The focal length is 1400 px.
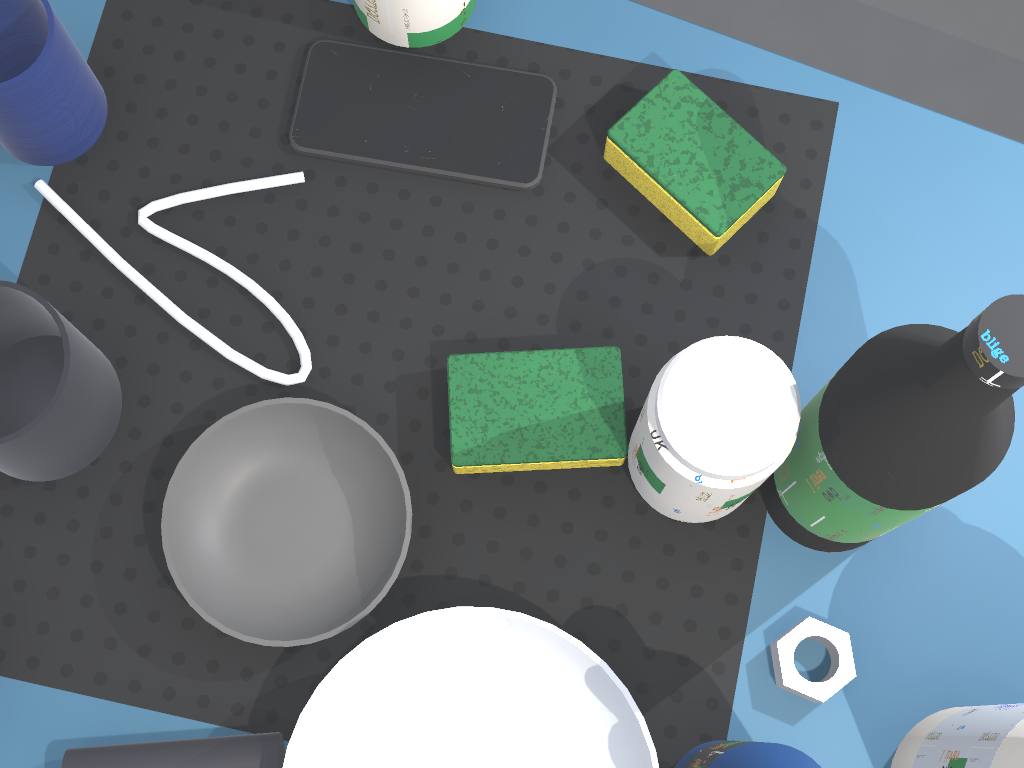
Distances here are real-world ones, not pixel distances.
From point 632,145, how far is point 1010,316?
0.335m

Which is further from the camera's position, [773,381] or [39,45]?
[39,45]

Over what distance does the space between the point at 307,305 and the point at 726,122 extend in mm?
259

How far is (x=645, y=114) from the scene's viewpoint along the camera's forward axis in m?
0.790

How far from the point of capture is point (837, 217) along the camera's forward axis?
81.6 cm

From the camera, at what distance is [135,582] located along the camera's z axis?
0.764 meters

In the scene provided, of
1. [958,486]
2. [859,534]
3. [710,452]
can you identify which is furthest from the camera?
[859,534]

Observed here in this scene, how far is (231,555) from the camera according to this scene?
0.763 meters

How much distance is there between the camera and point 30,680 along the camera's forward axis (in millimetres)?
752

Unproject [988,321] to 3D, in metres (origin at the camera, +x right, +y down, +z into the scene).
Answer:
(0.165, -0.022, 0.487)

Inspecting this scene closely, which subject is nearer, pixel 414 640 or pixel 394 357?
pixel 414 640

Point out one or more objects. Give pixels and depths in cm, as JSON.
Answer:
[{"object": "sponge", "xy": [693, 161], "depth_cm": 78.4}, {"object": "bottle", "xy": [901, 429], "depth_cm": 56.4}]

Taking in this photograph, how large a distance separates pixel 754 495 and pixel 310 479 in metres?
0.245

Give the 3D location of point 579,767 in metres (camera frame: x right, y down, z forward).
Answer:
(0.035, 0.200, 0.732)

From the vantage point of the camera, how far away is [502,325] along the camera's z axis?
2.624ft

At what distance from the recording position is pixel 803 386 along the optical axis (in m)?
0.792

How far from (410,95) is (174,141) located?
0.464ft

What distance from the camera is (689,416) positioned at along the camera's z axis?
64.6 centimetres
